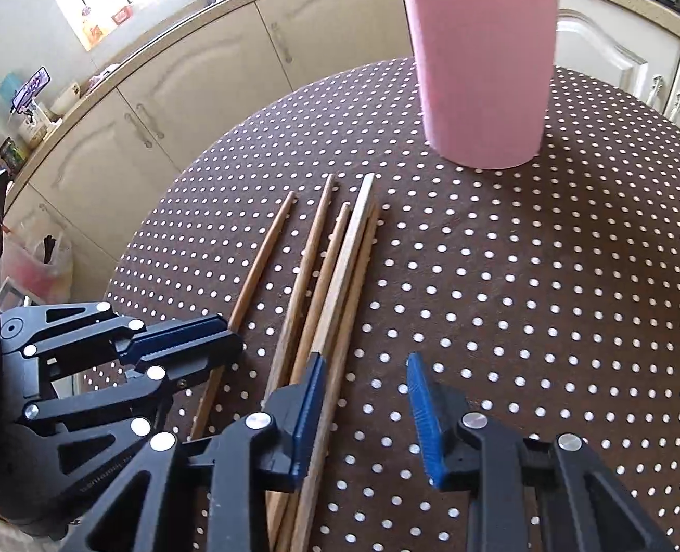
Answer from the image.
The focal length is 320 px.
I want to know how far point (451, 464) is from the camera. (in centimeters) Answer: 6.2 centimeters.
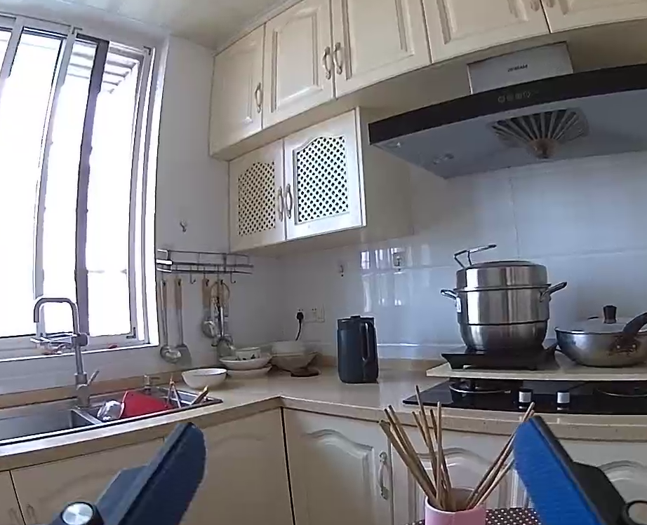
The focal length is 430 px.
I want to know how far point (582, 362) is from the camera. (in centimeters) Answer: 93.5 centimeters.
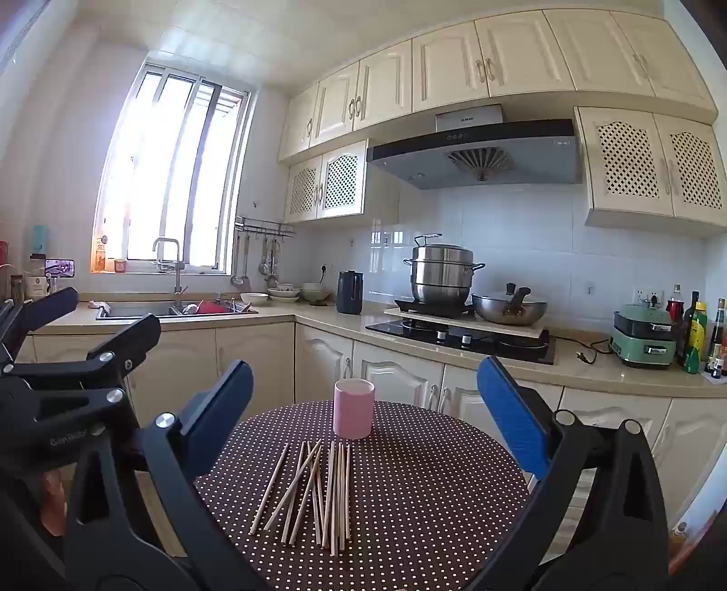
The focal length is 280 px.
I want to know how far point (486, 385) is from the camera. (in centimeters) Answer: 9.8 centimeters.
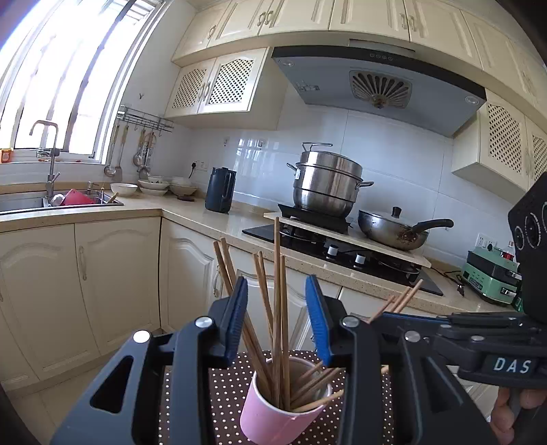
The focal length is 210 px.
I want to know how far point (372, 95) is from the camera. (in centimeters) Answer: 76.9 centimeters.
